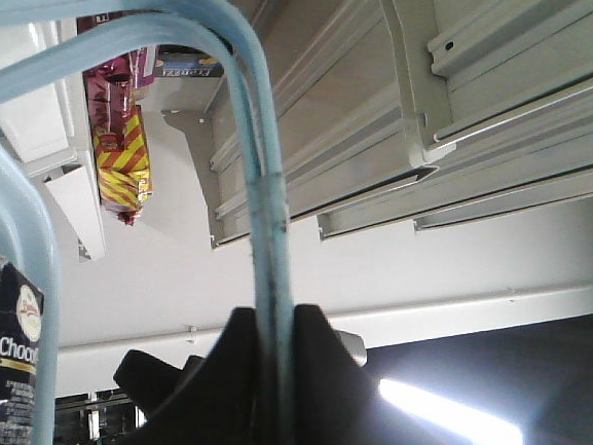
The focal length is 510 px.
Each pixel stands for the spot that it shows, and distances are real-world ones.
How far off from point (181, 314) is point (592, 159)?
3.464 ft

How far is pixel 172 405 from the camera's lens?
2.99 inches

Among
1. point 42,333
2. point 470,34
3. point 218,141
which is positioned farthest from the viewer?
point 218,141

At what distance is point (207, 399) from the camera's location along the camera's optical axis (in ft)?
0.251

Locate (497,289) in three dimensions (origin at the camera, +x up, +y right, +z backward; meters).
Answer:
(-0.223, 0.670, -1.729)

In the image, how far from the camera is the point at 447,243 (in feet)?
5.419

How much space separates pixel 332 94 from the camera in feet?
1.965

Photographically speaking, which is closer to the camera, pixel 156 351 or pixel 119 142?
pixel 119 142

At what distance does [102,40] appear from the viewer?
13.3cm

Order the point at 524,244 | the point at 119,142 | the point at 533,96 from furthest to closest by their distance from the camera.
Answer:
the point at 524,244, the point at 119,142, the point at 533,96

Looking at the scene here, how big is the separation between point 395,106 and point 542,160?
0.375m

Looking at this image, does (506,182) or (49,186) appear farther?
(506,182)

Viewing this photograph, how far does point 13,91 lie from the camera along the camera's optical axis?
0.553 feet

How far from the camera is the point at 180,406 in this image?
7.5cm

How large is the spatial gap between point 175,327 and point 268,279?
4.444 feet

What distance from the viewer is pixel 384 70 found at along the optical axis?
0.493 meters

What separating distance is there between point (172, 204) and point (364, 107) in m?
0.956

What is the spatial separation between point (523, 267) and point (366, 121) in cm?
145.0

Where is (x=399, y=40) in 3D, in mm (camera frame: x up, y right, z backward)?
(149, 84, -417)

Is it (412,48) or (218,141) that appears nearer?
(412,48)

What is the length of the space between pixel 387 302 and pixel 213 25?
5.026ft

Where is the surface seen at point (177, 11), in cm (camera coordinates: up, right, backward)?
(4.6, -2.6, -11.1)

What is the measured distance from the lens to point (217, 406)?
0.244ft
